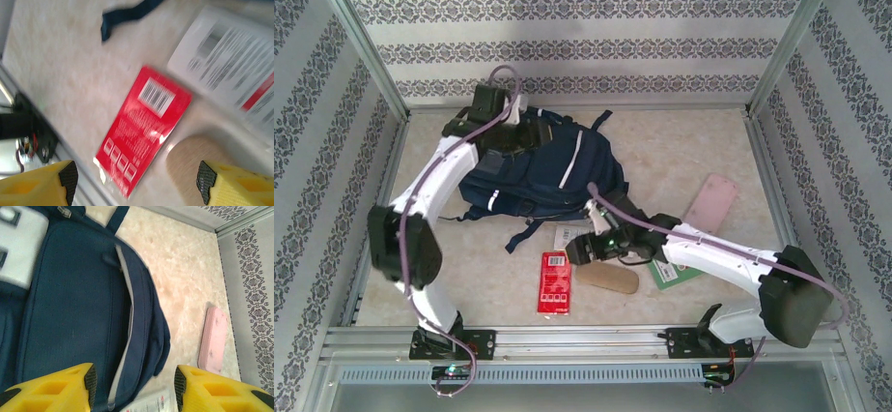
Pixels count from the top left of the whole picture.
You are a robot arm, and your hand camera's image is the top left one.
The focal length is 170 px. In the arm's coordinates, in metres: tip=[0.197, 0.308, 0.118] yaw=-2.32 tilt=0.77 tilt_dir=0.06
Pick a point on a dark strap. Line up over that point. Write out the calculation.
Dark strap: pixel (128, 15)
Going straight down, the gripper lands at: (188, 144)
Error right in the picture ≈ -0.078 m
Error up in the picture ≈ 0.161 m
Picture right, in the arm's axes = (cos(yaw), sin(yaw)) = (cos(-2.32), sin(-2.32)) = (-0.681, -0.732)
Picture up, in the arm's axes = (-sin(yaw), cos(yaw)) = (0.732, -0.681)
Move = error right * picture right + error up * picture up = -0.078 * (-0.681, -0.732) + 0.161 * (0.732, -0.681) = (0.171, -0.053) m
New position = tip + move = (0.197, 0.308) + (0.171, -0.053) = (0.368, 0.255) m
Length of the move = sqrt(0.171^2 + (-0.053)^2) = 0.179 m
Lined up to begin with (within 0.02 m)? 0.179 >= 0.02, so no
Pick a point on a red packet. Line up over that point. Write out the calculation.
Red packet: pixel (144, 129)
Going straight down, the gripper lands at: (188, 144)
Error right in the picture ≈ -0.058 m
Error up in the picture ≈ 0.012 m
Picture right, in the arm's axes = (cos(yaw), sin(yaw)) = (cos(-2.32), sin(-2.32)) = (-0.681, -0.732)
Picture up, in the arm's axes = (-sin(yaw), cos(yaw)) = (0.732, -0.681)
Move = error right * picture right + error up * picture up = -0.058 * (-0.681, -0.732) + 0.012 * (0.732, -0.681) = (0.048, 0.034) m
New position = tip + move = (0.197, 0.308) + (0.048, 0.034) = (0.245, 0.342) m
Length of the move = sqrt(0.048^2 + 0.034^2) = 0.059 m
Lined up to begin with (within 0.02 m)? 0.059 >= 0.02, so no
